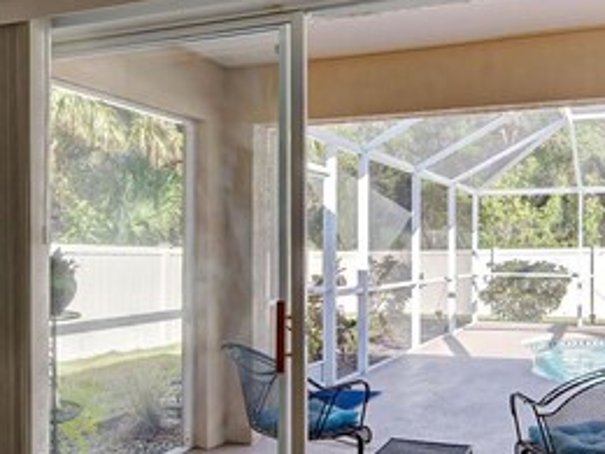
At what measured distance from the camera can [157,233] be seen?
2.98 meters

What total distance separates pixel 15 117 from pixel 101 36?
48 cm

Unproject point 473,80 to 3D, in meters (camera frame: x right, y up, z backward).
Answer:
(0.99, 0.84, -4.15)

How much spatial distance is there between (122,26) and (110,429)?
1.67 m

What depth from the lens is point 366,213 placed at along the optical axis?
20.0 ft

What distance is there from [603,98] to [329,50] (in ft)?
5.35

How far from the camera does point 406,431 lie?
4985 mm

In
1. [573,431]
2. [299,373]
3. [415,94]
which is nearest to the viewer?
[299,373]

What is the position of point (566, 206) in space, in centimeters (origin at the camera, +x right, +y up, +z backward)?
(276, 21, -736)

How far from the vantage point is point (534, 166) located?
7.40m

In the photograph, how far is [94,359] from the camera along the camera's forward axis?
3126 millimetres

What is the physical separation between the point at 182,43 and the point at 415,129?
3.64 metres

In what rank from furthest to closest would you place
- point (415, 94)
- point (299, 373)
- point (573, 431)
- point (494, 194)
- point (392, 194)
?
point (494, 194) → point (392, 194) → point (415, 94) → point (573, 431) → point (299, 373)

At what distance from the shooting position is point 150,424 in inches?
119

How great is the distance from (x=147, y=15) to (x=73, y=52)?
48cm

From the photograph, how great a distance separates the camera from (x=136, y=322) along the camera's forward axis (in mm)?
3051

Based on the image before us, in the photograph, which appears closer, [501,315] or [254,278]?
[254,278]

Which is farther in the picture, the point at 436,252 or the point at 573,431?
the point at 436,252

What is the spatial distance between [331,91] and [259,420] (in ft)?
7.97

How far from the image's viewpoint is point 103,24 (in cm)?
294

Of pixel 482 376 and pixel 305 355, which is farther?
pixel 482 376

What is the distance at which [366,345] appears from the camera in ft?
20.4

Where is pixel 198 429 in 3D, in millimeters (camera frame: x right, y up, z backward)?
(-416, -834, -2950)
